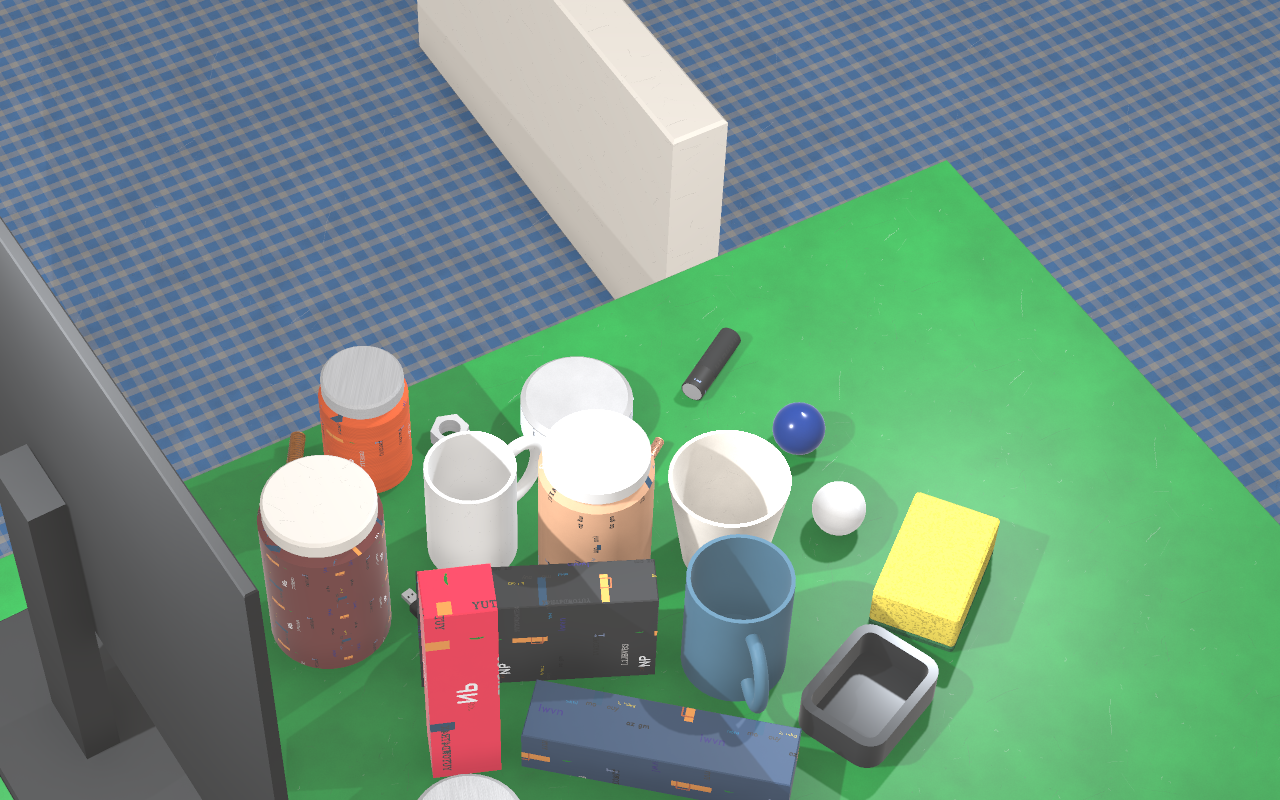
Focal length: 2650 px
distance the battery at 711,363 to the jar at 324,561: 0.40 meters.
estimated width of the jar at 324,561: 0.08 meters.
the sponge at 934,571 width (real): 0.07 meters.
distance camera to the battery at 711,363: 2.04 meters.
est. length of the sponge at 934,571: 0.11 meters.
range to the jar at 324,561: 1.77 meters.
